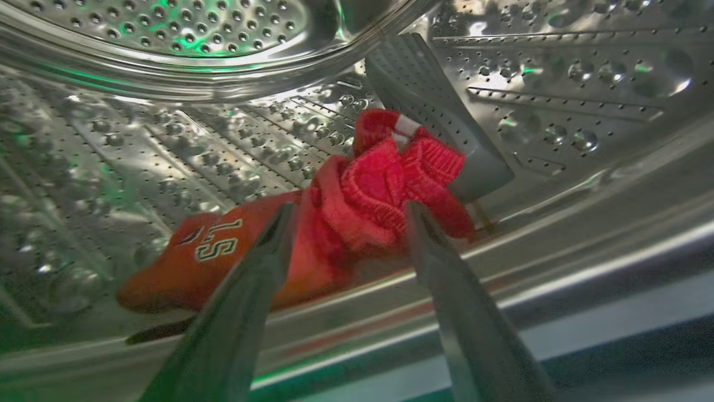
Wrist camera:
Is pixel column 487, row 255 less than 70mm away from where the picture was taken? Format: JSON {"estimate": false}
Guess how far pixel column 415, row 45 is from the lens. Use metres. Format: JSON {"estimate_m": 0.290}
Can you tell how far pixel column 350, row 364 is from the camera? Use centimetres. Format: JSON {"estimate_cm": 11.2}
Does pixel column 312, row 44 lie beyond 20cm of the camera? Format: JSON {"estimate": true}
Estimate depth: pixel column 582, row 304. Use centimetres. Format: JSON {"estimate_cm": 9.5}
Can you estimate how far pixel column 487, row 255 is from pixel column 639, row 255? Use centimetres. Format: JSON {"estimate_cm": 5.0}
